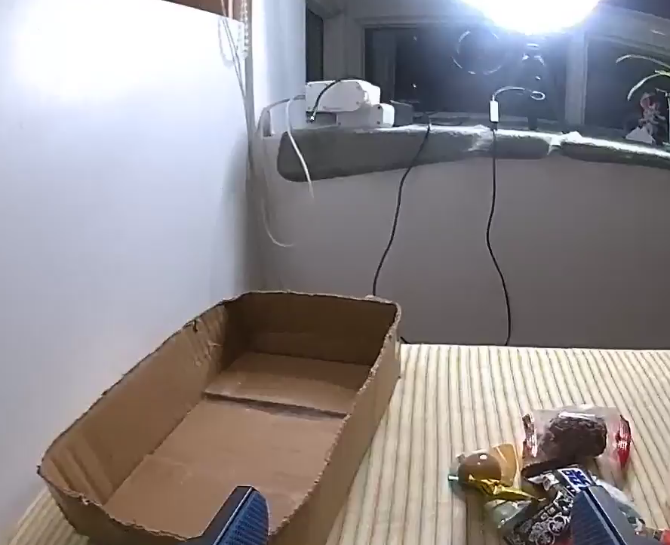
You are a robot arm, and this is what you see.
1. camera-to-point at (244, 253) minus camera-to-point at (135, 131)?
27.6 cm.
2. Need to know how much deeper the point at (653, 241) is than the point at (548, 374).
25.2 cm.
3. Estimate how far the point at (232, 10) lies from the point at (539, 92) in the physical scene.
51.6 cm.
4. What's the depth to the point at (232, 10)?
63.2 cm.
5. Report the depth value at the point at (539, 92).
70.3 cm.
